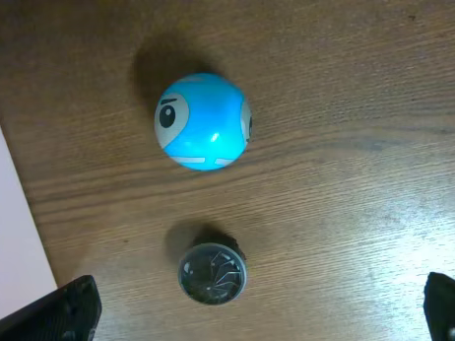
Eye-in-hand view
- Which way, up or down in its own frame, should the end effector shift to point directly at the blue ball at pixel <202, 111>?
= up
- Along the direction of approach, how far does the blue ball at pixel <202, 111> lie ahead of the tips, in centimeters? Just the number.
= 10.4
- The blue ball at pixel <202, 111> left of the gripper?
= Yep
